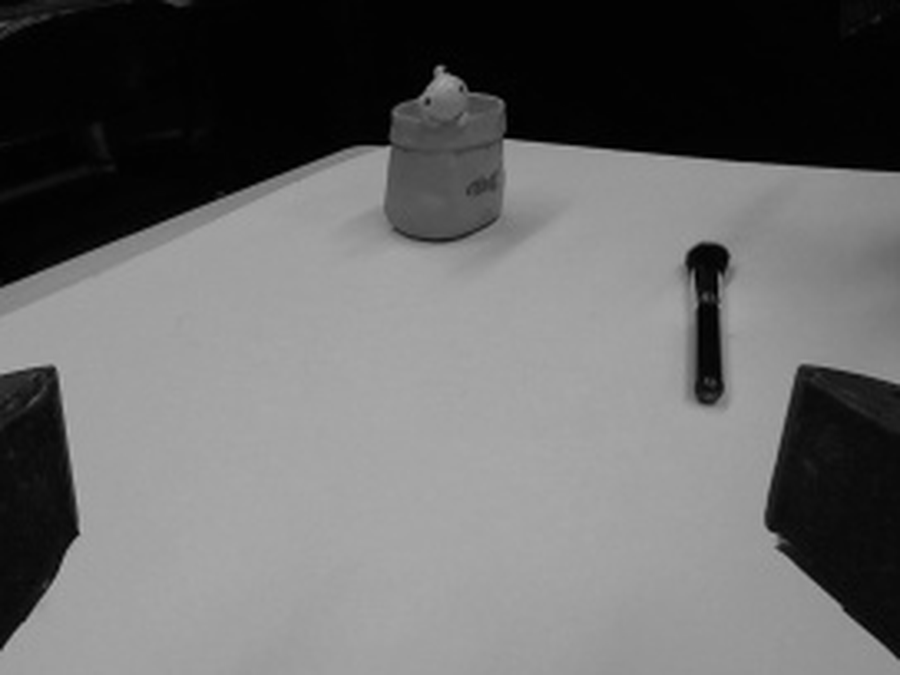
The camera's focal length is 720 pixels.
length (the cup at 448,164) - 0.101 m
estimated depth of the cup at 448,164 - 0.452 m
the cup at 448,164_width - 0.071 m
